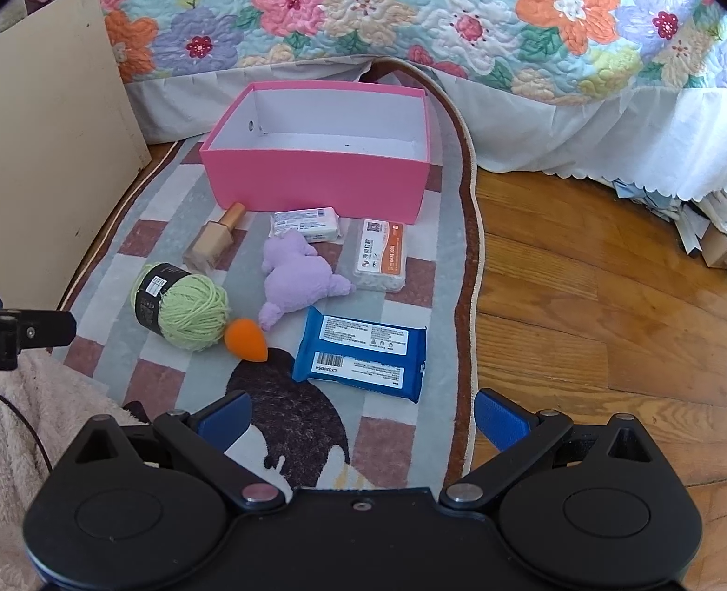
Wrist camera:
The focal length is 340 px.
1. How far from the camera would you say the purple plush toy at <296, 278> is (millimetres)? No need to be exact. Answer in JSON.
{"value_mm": 368}
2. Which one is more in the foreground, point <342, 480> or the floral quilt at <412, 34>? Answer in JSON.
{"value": "point <342, 480>"}
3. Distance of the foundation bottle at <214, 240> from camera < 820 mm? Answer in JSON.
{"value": true}
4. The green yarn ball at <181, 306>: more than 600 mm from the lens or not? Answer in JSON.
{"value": false}
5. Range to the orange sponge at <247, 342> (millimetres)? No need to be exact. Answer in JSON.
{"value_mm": 337}
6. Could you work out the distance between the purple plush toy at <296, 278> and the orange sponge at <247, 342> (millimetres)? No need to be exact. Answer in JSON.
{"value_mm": 86}
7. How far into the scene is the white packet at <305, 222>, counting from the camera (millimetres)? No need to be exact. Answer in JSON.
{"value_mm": 429}
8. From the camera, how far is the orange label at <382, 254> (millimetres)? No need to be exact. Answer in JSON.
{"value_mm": 397}
